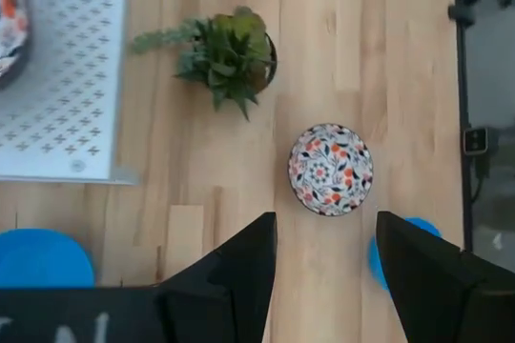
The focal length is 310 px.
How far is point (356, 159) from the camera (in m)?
0.439
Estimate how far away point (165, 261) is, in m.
0.387
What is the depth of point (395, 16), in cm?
52.8
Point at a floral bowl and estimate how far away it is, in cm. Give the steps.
Pixel: (329, 171)
Edges: (330, 124), (330, 215)
Span in the image = 215 − 124 = 91 px
Actual span ≈ 12.2 cm
Depth = focal length × actual span ÷ span in the image = 310 × 12.2 ÷ 91 = 41.6 cm
